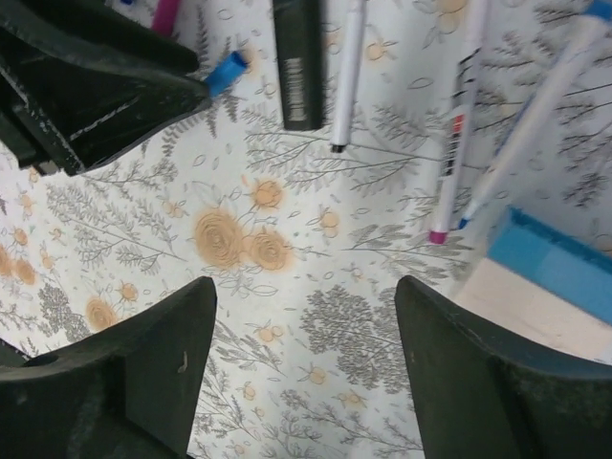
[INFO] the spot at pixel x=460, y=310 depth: 107 mm.
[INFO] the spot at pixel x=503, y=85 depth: 195 mm.
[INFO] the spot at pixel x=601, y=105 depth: 182 mm.
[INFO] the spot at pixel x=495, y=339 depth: 87 mm.
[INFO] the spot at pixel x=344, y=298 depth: 267 mm.
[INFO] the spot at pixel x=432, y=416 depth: 107 mm.
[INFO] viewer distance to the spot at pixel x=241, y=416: 343 mm.
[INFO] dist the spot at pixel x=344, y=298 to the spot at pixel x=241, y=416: 157 mm.
